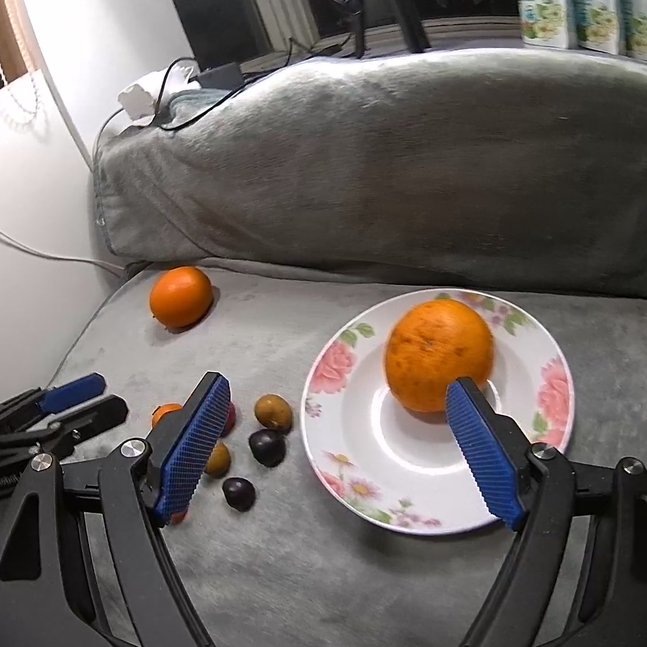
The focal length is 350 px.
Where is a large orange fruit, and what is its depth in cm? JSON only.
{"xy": [440, 343], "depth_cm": 19.6}
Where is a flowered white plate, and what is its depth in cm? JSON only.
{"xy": [393, 462], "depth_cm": 19.9}
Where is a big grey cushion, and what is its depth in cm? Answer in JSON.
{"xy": [294, 578], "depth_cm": 15.7}
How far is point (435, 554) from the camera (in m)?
0.151
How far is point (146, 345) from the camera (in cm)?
36.3
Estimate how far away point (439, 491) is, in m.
0.170
